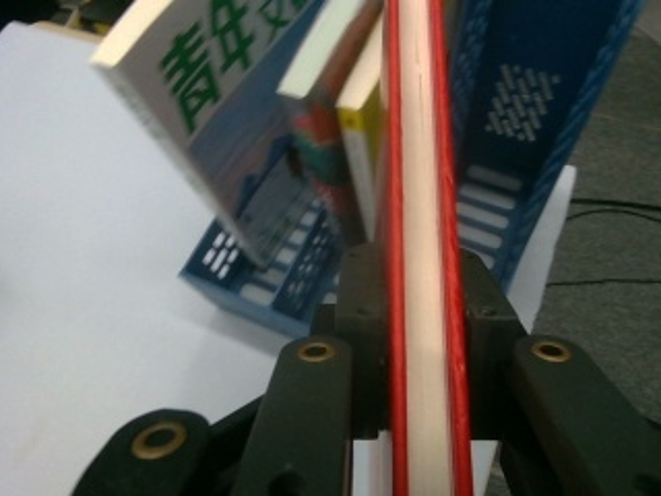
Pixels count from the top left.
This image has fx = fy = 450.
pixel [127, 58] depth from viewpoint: 235 millimetres.
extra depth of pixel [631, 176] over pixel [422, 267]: 1053 millimetres.
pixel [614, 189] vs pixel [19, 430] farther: Pixel [614, 189].
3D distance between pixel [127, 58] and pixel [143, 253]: 295 millimetres.
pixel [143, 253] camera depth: 495 millimetres.
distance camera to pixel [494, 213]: 452 millimetres.
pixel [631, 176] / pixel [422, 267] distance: 1326 millimetres.
